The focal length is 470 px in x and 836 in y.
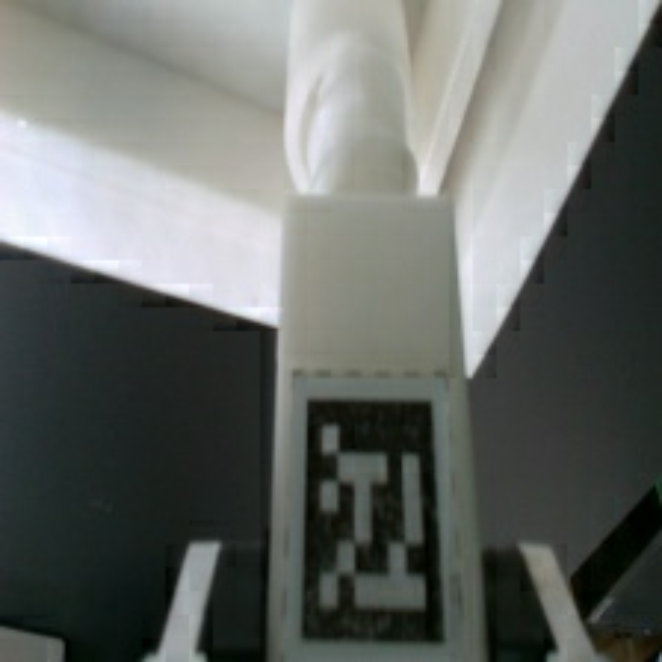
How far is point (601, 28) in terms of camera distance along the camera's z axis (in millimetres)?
105

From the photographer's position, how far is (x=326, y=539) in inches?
2.55

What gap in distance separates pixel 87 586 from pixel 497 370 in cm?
25.7

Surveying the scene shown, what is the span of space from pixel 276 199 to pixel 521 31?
67 millimetres

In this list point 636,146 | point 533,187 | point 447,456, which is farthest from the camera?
point 636,146

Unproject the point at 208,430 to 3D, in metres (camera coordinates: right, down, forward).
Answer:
(-0.061, 0.028, 0.222)

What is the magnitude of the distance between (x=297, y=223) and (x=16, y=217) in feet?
0.32

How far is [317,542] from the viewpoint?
0.213 feet

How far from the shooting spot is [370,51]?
0.294ft

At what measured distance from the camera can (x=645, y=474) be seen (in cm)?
24.4

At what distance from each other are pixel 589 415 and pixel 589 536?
75 mm

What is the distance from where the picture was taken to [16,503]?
0.816 ft

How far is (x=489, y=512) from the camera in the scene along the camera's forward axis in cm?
26.0

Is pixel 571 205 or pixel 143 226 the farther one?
pixel 571 205

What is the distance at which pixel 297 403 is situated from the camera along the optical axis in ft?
0.22

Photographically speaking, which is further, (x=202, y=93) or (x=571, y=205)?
(x=571, y=205)

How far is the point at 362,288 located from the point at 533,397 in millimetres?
167

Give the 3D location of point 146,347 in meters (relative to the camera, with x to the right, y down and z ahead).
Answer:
(-0.079, 0.005, 0.195)

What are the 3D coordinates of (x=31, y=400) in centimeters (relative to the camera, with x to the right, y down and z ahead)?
(-13.7, 1.9, 21.0)

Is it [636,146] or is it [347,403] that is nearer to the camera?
[347,403]

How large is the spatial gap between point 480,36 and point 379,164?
4.2 cm

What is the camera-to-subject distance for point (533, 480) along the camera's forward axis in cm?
24.5

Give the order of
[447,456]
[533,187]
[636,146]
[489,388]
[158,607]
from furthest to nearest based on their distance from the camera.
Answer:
[158,607], [489,388], [636,146], [533,187], [447,456]
